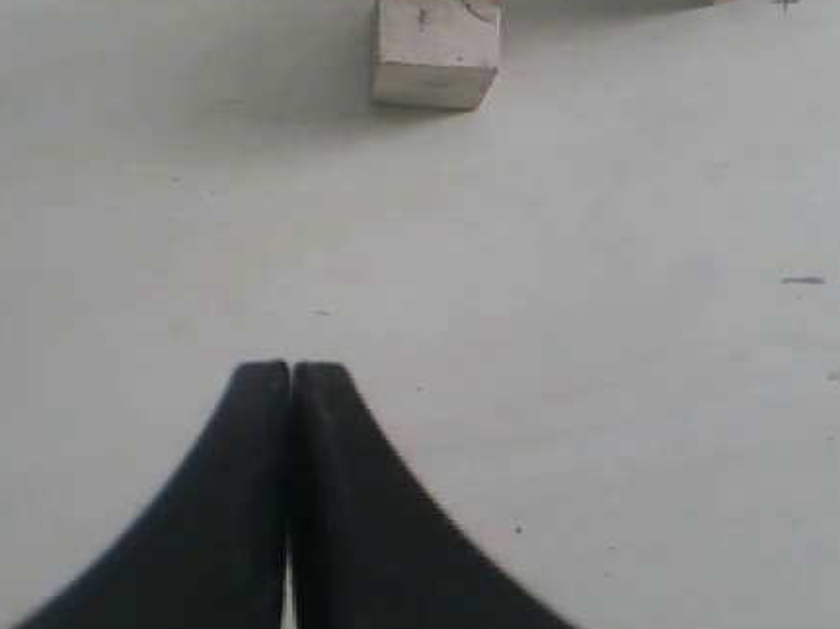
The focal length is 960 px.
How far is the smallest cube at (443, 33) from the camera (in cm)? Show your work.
Real size: about 4.0 cm
Edges: (376, 28), (499, 38)
Apparent size = sqrt((499 - 376)^2 + (38 - 28)^2) = 123 px
Depth = focal length * real size / apparent size = 960 * 4.0 / 123 = 31.2 cm
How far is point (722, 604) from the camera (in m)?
0.299
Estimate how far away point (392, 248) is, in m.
0.335
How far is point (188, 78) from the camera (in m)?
0.355
